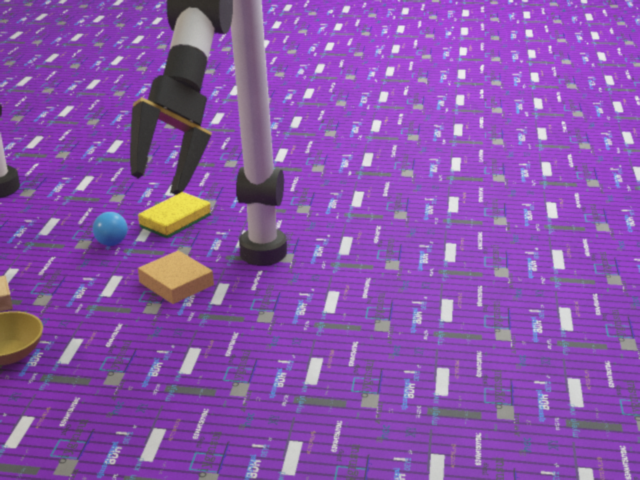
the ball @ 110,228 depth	5 ft.
